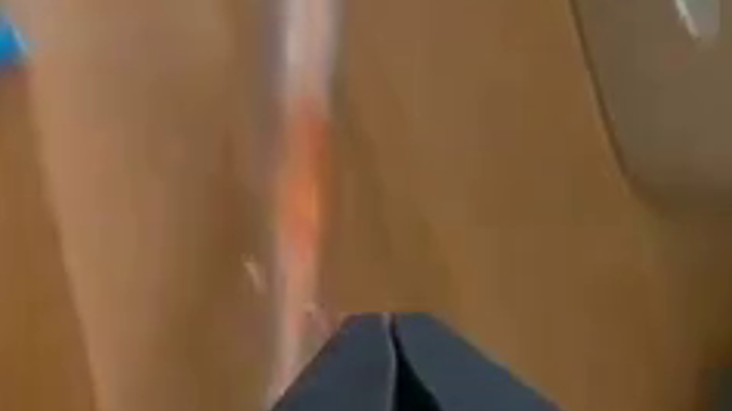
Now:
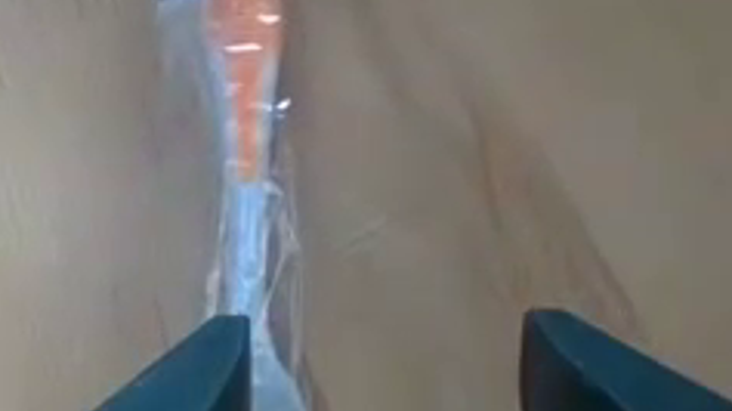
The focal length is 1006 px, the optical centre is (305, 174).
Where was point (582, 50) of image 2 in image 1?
[505, 241]
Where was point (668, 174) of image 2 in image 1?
[534, 338]
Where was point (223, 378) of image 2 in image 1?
on the gripper
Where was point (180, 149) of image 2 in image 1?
[243, 273]
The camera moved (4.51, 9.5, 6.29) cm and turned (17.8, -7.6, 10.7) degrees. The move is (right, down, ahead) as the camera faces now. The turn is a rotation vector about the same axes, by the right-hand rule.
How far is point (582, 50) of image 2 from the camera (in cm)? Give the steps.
In image 1: (505, 241)
Lens distortion: small
With the camera's turn undone = (505, 241) rotated by (-17.8, 7.6, -10.7) degrees = (709, 523)
Disparity in y = 523 - 50 = 473 px
Pixels from centre = 523 - 174 = 349 px
Depth = (focal length × move down - pixels from centre × move ahead) / disparity = (1006 × 9.5 - 349 × 6.29) / 473 = (9557 - 2195.21) / 473 = 7361.79 / 473 = 15.6 cm
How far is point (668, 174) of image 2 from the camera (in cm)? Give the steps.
In image 1: (534, 338)
Lens distortion: small
With the camera's turn undone = (534, 338) rotated by (-17.8, 7.6, -10.7) degrees = (775, 634)
Disparity in y = 634 - 174 = 460 px
Pixels from centre = 634 - 174 = 460 px
Depth = (focal length × move down - pixels from centre × move ahead) / disparity = (1006 × 9.5 - 460 × 6.29) / 460 = (9557 - 2893.4) / 460 = 6663.6 / 460 = 14.5 cm
